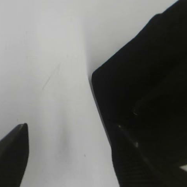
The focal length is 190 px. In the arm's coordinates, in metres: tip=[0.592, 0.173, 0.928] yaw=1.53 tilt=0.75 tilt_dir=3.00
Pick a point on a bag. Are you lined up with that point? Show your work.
Bag: pixel (144, 77)
Where the gripper would land if lowered vertically: (57, 150)
Offset right in the image ≈ 0.078 m
Offset up in the image ≈ 0.063 m
Image right, in the arm's axes = (cos(yaw), sin(yaw)) = (cos(1.53), sin(1.53)) = (0.041, 0.999)
Image up, in the arm's axes = (-sin(yaw), cos(yaw)) = (-0.999, 0.041)
Move = offset right × image right + offset up × image up = 0.078 × (0.041, 0.999) + 0.063 × (-0.999, 0.041) = (-0.060, 0.081) m
New position = tip + move = (0.592, 0.173) + (-0.060, 0.081) = (0.532, 0.254) m
Distance to move = √((-0.060)² + 0.081²) = 0.101 m
Lined up (within 0.02 m)? 0.101 ≥ 0.02, so no
